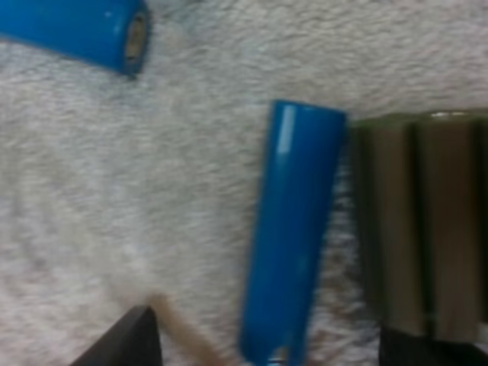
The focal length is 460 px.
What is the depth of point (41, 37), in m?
0.105
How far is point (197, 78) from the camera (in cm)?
11.6
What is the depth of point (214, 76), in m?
0.116
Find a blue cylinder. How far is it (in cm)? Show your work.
Pixel: (104, 33)
Endpoints: (6, 37), (147, 37)
Size in pixels = 147 - 6 = 141 px
True size ≈ 3.2 cm
Depth = focal length · true size / size in pixels = 460 · 3.2 / 141 = 10.4 cm
